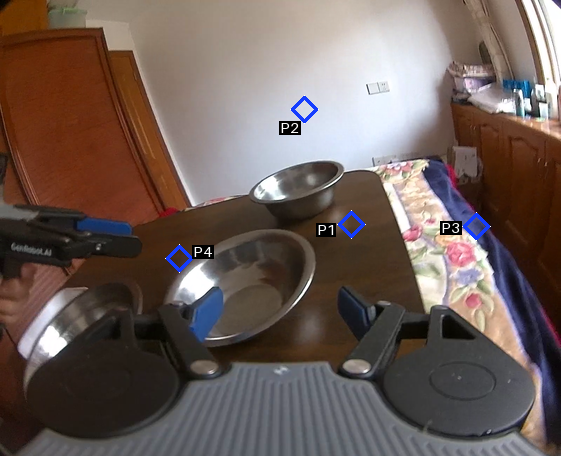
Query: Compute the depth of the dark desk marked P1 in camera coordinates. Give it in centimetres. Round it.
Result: 27 centimeters
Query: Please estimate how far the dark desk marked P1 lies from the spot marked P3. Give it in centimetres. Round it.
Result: 68 centimeters
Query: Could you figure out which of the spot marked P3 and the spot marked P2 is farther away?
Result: the spot marked P2
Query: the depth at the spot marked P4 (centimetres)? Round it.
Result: 33 centimeters
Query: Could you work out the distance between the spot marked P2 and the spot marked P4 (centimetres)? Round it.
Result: 179 centimeters
